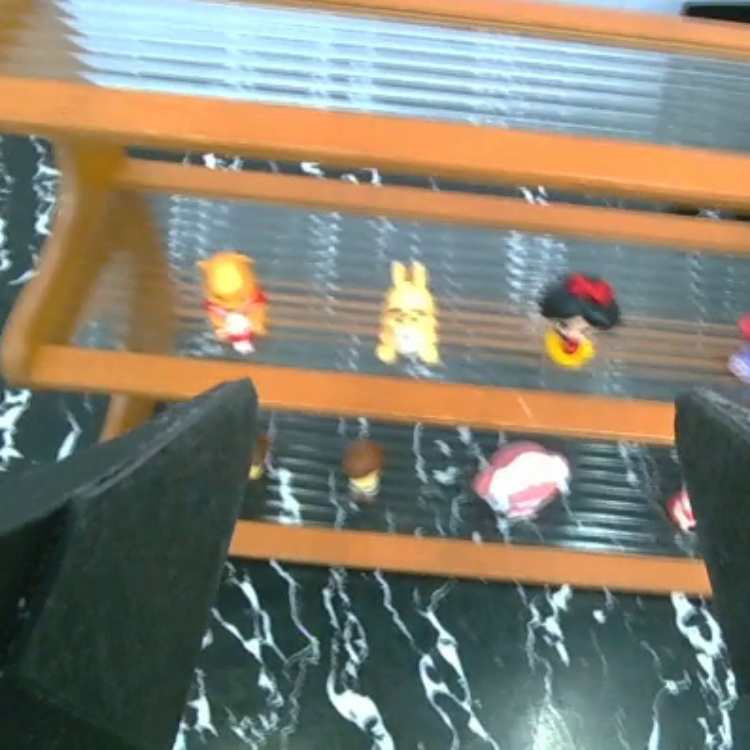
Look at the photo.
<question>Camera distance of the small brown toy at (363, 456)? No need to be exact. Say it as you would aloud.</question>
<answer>Forty-three centimetres.</answer>
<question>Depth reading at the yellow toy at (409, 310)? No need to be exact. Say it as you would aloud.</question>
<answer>Thirty-four centimetres.</answer>
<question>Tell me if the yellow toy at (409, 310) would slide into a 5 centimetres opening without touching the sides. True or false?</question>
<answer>True.</answer>
